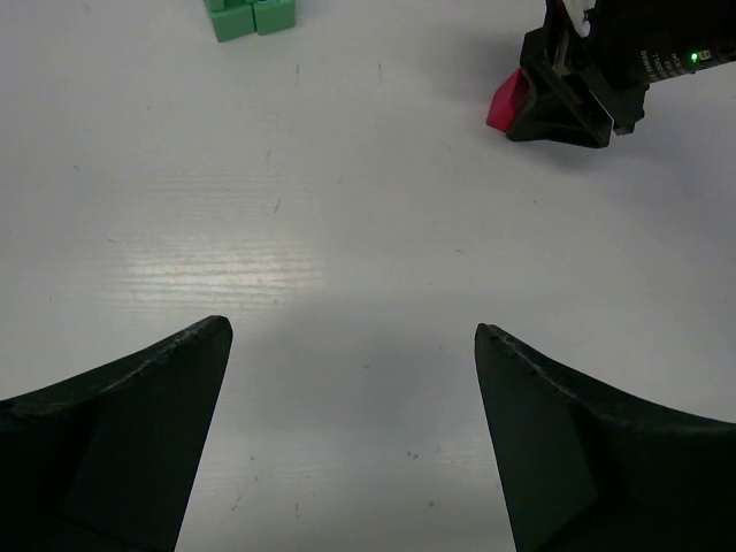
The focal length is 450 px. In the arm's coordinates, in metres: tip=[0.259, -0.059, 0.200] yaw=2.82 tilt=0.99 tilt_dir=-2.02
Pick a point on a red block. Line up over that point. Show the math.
Red block: pixel (504, 101)
Where the gripper would land: (315, 327)
Offset right in the image ≈ 0.136 m
Offset up in the image ≈ 0.169 m
Image right, in the arm's axes = (cos(yaw), sin(yaw)) = (cos(2.82), sin(2.82)) = (-0.949, 0.316)
Image up, in the arm's axes = (-sin(yaw), cos(yaw)) = (-0.316, -0.949)
Move = offset right · image right + offset up · image up = 0.136 · (-0.949, 0.316) + 0.169 · (-0.316, -0.949) = (-0.182, -0.117) m
Goal = tip + move = (0.259, -0.059) + (-0.182, -0.117) = (0.077, -0.176) m
Distance to move = √((-0.182)² + (-0.117)²) = 0.216 m
Already lined up (within 0.02 m)? 0.216 ≥ 0.02, so no
